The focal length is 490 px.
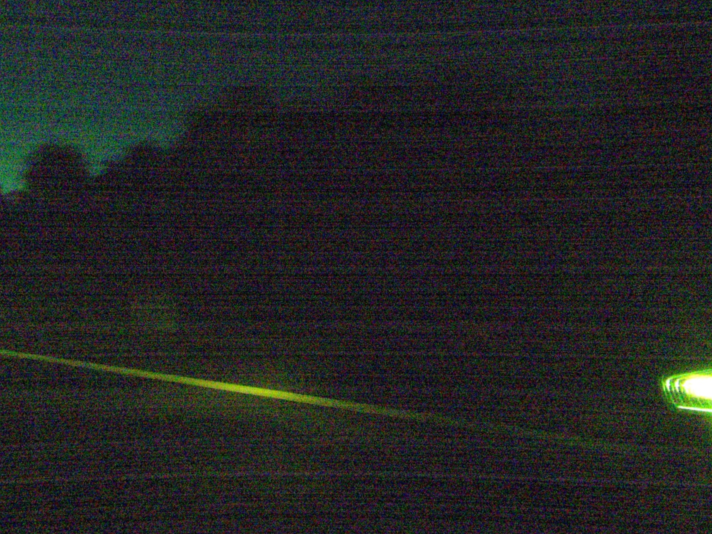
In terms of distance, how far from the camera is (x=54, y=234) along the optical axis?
1157 inches

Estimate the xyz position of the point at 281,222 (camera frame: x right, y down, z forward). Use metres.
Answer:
(-2.92, -1.67, 18.99)

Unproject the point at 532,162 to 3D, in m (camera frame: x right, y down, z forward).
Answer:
(6.22, -3.58, 18.06)

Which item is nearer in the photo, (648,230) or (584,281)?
(584,281)

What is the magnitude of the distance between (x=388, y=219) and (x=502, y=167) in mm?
4611

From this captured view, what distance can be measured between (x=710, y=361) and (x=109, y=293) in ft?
61.5

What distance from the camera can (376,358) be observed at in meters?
8.75

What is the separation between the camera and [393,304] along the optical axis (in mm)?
13483

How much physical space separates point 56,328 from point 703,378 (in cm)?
1429

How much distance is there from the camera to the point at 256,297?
52.5 ft

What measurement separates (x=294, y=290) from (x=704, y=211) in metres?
12.7

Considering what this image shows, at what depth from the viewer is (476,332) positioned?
10.5 meters

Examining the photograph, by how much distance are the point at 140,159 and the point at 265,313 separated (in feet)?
55.6

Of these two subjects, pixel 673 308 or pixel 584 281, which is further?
pixel 584 281

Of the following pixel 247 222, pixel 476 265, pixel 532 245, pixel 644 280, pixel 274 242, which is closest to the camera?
pixel 644 280

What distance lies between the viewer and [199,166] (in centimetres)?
2374

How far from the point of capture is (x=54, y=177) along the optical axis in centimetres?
2916

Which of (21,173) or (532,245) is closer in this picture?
(532,245)

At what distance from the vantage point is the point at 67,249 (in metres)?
23.9

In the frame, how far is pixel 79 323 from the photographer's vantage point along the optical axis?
13417 mm

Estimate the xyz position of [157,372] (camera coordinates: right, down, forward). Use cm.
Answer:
(-304, 155, 729)

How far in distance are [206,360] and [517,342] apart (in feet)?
18.2

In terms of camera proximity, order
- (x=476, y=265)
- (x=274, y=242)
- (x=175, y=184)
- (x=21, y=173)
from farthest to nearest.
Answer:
(x=21, y=173), (x=175, y=184), (x=274, y=242), (x=476, y=265)
